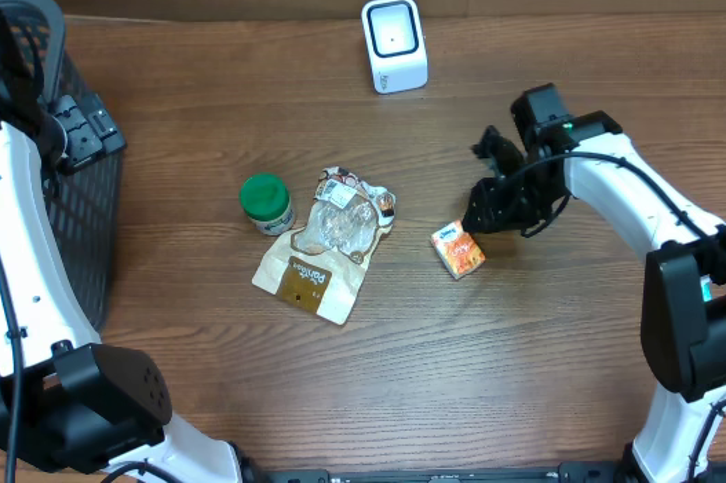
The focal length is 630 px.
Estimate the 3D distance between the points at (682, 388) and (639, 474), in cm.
24.2
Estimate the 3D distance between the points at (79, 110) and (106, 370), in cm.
34.0
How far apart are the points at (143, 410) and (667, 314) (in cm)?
39.7
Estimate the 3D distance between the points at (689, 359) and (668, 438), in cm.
15.7
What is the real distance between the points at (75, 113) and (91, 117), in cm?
2.3
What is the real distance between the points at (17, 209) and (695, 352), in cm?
50.9
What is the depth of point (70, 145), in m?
0.631
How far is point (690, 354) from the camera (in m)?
0.486
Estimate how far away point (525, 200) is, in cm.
76.8
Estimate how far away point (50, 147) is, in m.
0.575
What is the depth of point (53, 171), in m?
0.628
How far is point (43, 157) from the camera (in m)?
0.586
